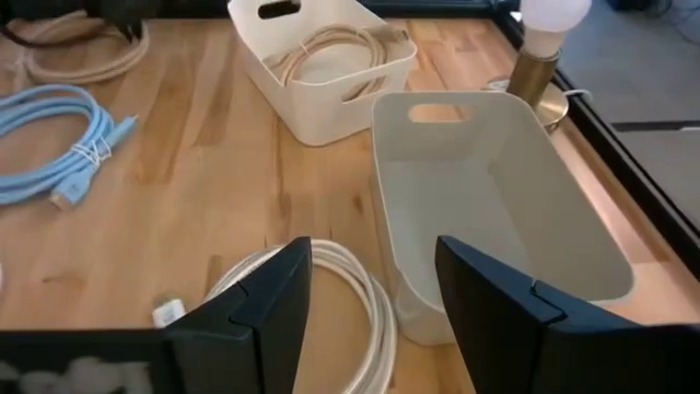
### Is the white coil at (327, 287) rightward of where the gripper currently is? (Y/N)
N

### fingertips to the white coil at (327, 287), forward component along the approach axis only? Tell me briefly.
It's 13.7 centimeters.

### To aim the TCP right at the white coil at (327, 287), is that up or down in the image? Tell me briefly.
Down, in the camera frame.

